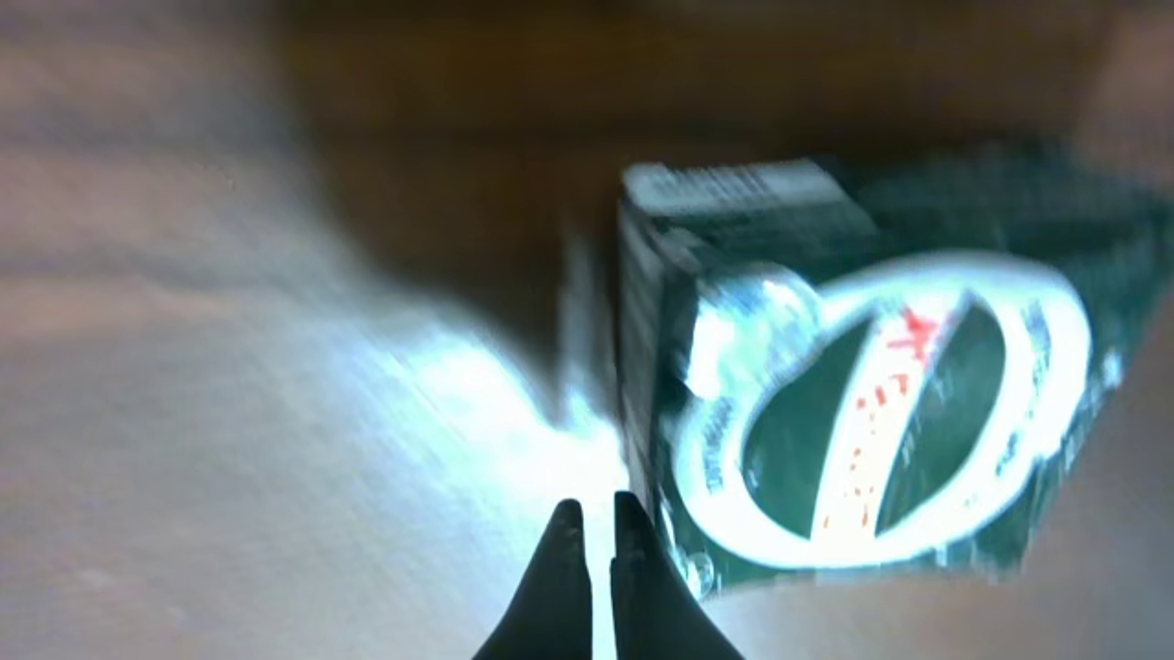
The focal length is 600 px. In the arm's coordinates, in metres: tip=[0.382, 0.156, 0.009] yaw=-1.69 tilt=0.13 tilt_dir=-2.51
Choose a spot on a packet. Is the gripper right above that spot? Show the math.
Packet: pixel (883, 318)
Spot straight below the gripper: (572, 467)
Gap right in the picture ≈ 0.035 m
Gap up in the picture ≈ 0.043 m
Picture right, in the arm's axes = (cos(yaw), sin(yaw)) = (cos(-1.69), sin(-1.69)) = (-0.119, -0.993)
Picture up, in the arm's axes = (-sin(yaw), cos(yaw)) = (0.993, -0.119)
Move = gap right × picture right + gap up × picture up = 0.035 × (-0.119, -0.993) + 0.043 × (0.993, -0.119) = (0.039, -0.040) m
Target = tip + move = (0.382, 0.156) + (0.039, -0.040) = (0.421, 0.116) m
Length of the move = √(0.039² + (-0.040)²) = 0.056 m
Lined up (within 0.02 m)? 0.056 ≥ 0.02, so no
